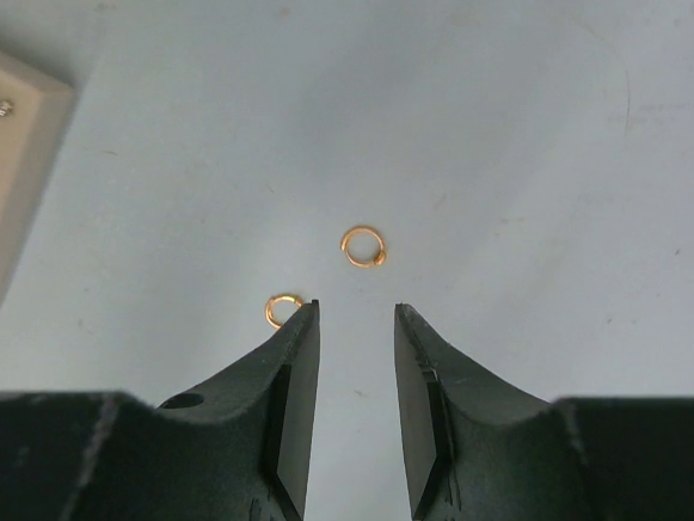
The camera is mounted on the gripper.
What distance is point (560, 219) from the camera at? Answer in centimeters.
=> 26.1
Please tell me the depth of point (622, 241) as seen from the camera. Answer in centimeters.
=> 27.1
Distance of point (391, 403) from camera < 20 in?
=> yes
